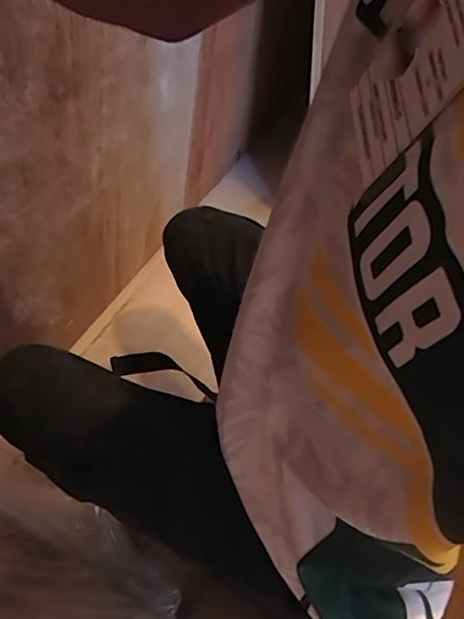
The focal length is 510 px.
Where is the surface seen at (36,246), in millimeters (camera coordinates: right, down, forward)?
(-301, -95, 762)

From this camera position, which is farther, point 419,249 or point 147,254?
point 147,254

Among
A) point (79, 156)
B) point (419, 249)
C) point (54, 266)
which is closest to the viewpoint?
point (419, 249)

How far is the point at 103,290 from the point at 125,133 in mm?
329

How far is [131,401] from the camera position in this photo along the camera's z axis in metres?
0.530

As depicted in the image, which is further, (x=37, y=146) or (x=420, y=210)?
(x=37, y=146)

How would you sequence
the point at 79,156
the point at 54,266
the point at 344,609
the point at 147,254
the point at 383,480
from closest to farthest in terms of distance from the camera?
1. the point at 383,480
2. the point at 344,609
3. the point at 79,156
4. the point at 54,266
5. the point at 147,254

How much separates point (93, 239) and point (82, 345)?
0.239m

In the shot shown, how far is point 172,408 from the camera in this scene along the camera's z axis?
0.531m

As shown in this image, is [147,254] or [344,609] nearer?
[344,609]

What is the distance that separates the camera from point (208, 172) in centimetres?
129.9

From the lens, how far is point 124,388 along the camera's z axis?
0.550 metres

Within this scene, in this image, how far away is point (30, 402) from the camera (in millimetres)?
507

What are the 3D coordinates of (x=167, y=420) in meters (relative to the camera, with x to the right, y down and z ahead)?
(-0.067, 0.114, 0.513)

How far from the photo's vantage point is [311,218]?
35.6cm

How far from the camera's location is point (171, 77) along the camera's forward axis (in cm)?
93.3

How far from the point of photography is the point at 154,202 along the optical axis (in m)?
1.081

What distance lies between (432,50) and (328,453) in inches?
8.63

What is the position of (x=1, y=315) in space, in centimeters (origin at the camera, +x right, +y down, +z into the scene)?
(-34.9, 1.0, 73.8)

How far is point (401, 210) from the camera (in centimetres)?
20.7

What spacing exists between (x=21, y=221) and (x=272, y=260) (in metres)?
0.470

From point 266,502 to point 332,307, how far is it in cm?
22.7

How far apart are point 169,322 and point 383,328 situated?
0.901 m
